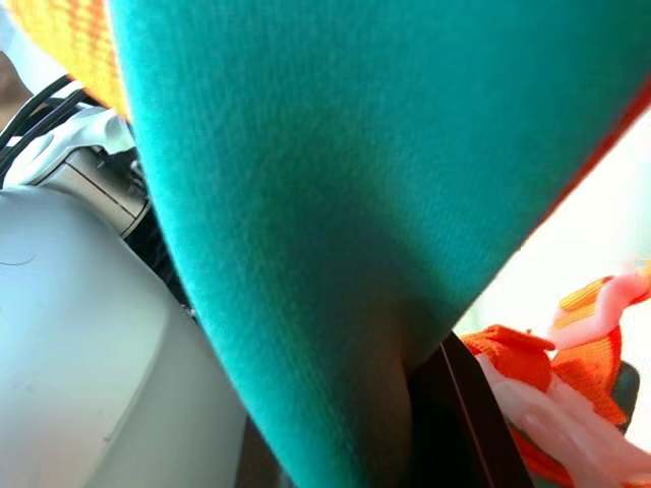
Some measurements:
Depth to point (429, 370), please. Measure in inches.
2.6 in
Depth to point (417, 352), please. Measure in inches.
2.5 in
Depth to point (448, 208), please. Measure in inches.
2.1 in
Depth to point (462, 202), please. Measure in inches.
2.1 in
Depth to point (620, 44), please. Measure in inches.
1.8 in
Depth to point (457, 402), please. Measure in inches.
2.4 in
